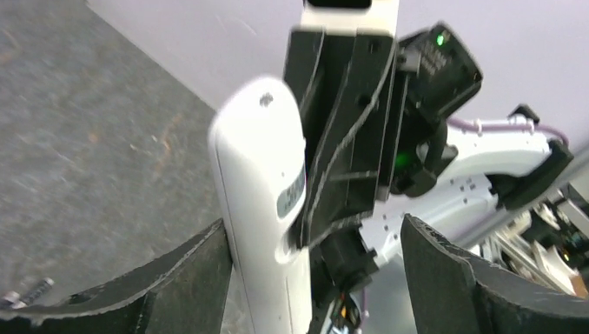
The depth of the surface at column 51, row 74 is 63.2 centimeters.
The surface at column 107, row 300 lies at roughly 7.5 centimeters from the camera.
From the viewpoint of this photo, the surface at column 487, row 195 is 49.4 centimeters away.
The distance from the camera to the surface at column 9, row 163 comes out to 49.3 centimeters.
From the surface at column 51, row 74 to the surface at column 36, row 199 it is 25.2 centimeters.
